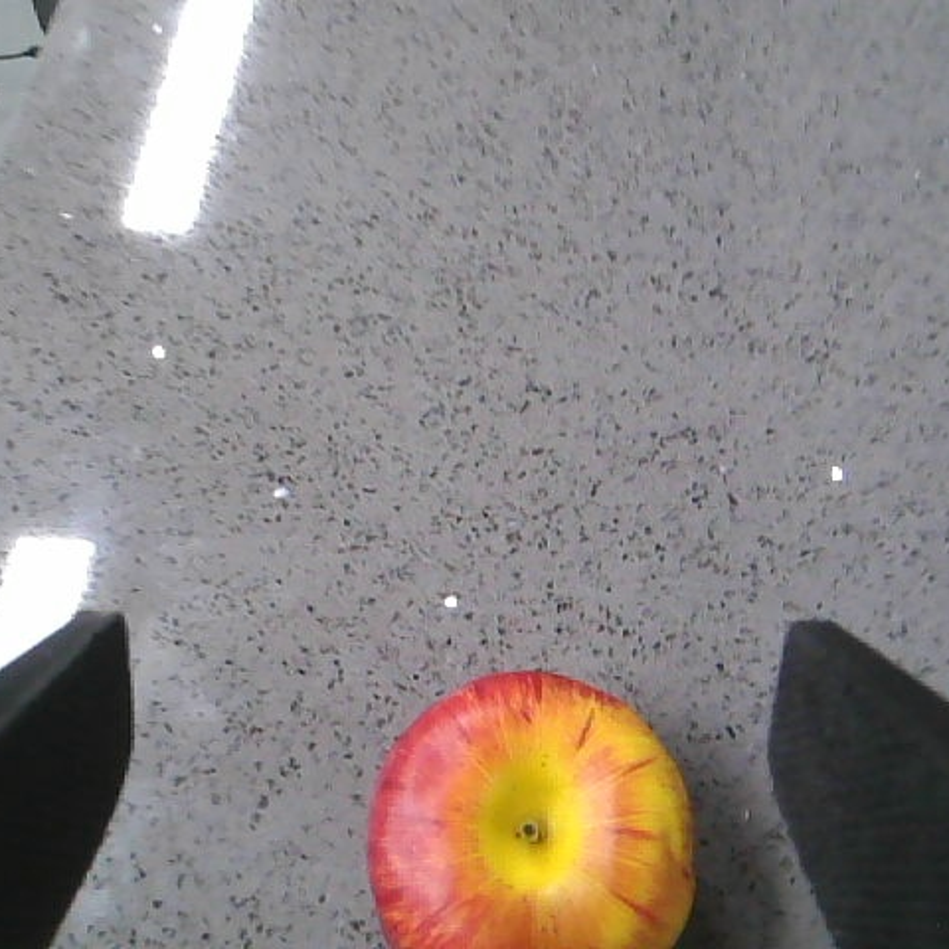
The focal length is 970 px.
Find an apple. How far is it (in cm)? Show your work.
Pixel: (530, 809)
Opposite edges: (372, 809), (689, 809)
Apparent span = 689 - 372 = 317 px
Actual span ≈ 6.7 cm
Depth = focal length · actual span / apparent span = 970 · 6.7 / 317 = 20.5 cm
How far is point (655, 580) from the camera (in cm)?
28.8
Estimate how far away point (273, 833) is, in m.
0.261
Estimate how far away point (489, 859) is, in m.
0.200
